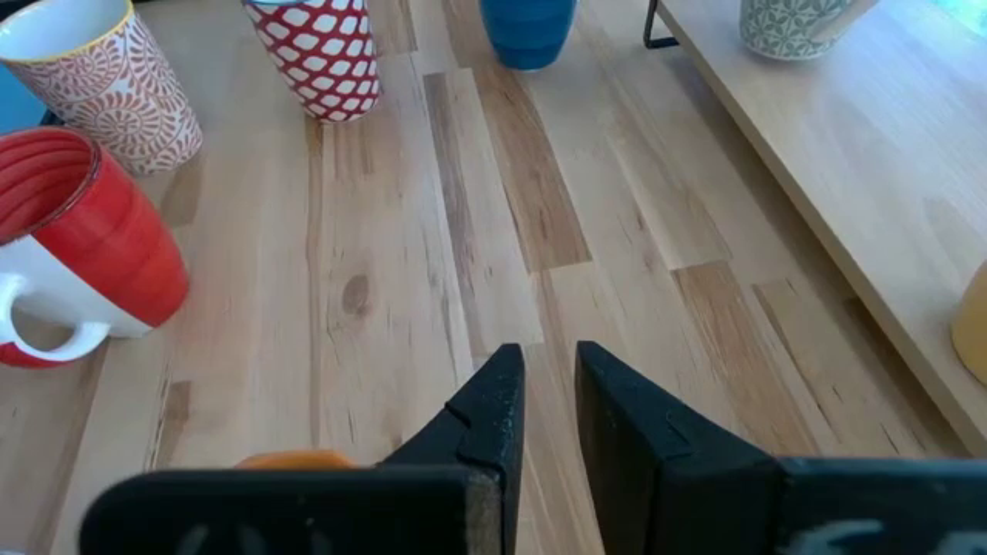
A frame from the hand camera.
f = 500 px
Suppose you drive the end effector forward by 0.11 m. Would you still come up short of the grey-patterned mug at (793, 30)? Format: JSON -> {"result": true}
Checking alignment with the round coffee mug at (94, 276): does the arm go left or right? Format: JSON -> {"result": "left"}
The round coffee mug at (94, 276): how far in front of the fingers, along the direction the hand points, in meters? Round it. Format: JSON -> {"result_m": 0.14}
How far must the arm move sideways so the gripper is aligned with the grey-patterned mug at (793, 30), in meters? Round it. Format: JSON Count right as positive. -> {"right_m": 0.18}
